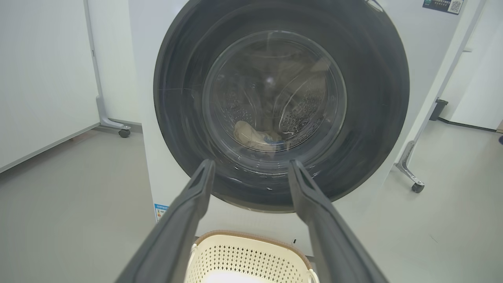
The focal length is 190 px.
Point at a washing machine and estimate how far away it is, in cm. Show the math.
Location: (281, 81)
Edges: (142, 127), (410, 127)
Apparent size = 410 − 142 = 268 px
Actual size ≈ 58.1 cm
Depth = focal length × actual size ÷ apparent size = 190 × 58.1 ÷ 268 = 41.2 cm
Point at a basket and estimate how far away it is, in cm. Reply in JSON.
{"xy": [234, 256], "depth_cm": 52.3}
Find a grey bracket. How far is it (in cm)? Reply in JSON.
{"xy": [401, 165], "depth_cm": 114.6}
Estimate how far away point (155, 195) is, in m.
0.546
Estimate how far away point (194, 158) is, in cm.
42.8
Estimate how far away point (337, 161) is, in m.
0.404
